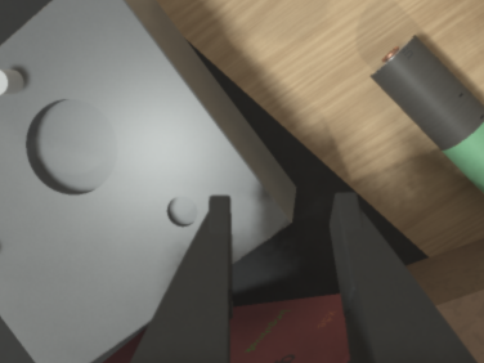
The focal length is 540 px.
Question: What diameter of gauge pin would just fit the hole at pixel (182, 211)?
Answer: 9 millimetres.

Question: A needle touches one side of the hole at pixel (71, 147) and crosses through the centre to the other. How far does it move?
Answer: 30 millimetres.

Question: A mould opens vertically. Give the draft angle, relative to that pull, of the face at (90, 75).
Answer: 90 deg.

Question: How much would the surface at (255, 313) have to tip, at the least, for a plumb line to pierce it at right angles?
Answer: 90 deg.

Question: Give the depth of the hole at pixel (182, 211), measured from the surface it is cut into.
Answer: 3 millimetres.

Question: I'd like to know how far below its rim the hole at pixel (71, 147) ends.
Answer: 6 millimetres.

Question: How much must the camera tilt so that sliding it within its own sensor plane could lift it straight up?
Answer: 77 deg.

